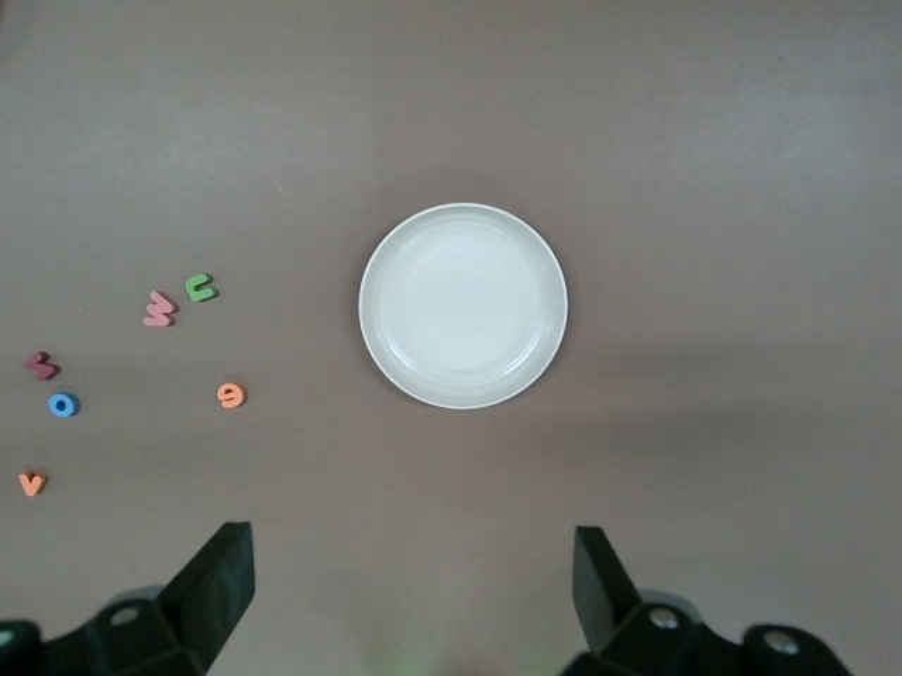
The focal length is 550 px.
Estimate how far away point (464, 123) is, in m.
0.509
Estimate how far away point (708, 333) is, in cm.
54.9
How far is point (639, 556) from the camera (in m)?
0.599
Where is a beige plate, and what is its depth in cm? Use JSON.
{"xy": [464, 304], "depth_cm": 53.8}
